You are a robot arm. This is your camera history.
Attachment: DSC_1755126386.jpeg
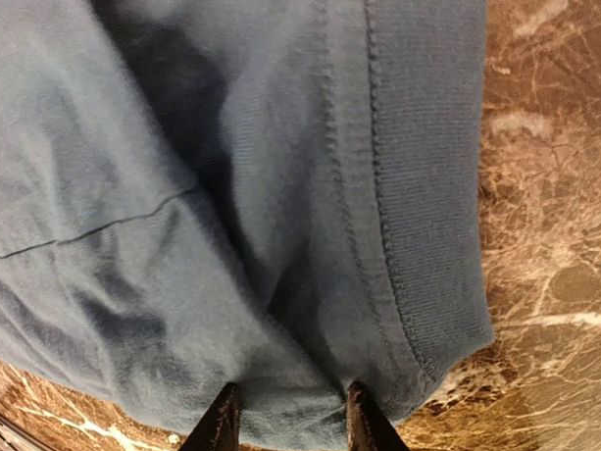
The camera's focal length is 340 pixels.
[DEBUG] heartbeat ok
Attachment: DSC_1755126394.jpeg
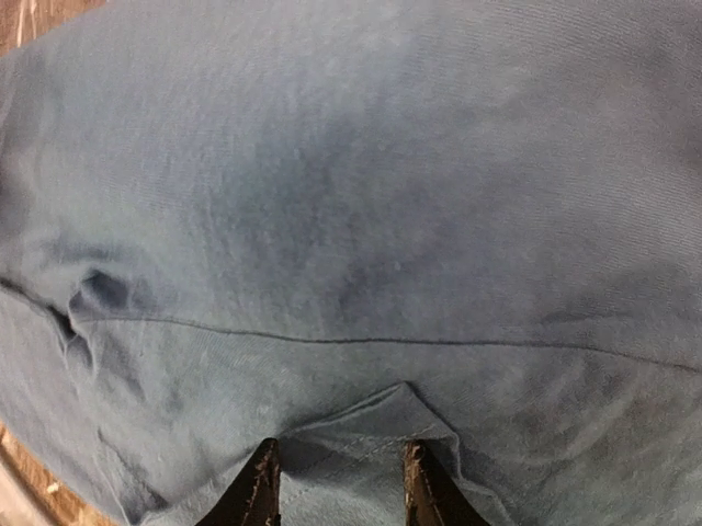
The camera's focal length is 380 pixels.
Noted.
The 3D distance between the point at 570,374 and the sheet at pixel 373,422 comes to 5.3 cm.
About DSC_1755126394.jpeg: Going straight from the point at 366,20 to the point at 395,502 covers 13.5 cm.
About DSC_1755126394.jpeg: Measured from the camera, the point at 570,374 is 8.0 cm away.
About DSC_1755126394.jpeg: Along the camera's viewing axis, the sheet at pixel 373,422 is 9.4 cm out.
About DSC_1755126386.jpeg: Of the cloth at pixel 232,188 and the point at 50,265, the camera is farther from the point at 50,265.
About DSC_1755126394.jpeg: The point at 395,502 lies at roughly 9.7 cm from the camera.
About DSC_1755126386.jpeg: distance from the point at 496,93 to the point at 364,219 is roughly 3.7 cm
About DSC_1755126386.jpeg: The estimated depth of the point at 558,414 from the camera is 8.7 cm.
